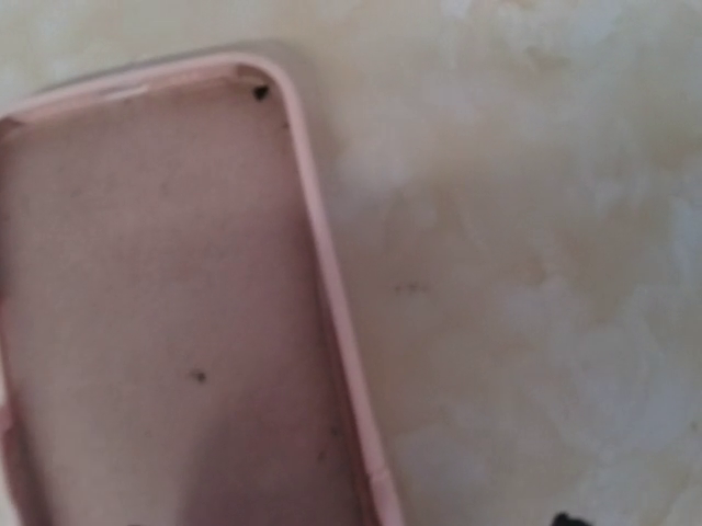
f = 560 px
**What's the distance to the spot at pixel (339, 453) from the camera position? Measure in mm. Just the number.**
113

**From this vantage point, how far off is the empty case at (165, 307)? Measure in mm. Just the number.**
116

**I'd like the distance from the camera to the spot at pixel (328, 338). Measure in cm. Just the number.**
11.7

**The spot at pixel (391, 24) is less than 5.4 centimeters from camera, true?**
No

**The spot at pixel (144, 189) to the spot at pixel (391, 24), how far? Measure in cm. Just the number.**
7.0

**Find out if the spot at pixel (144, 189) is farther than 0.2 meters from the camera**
No

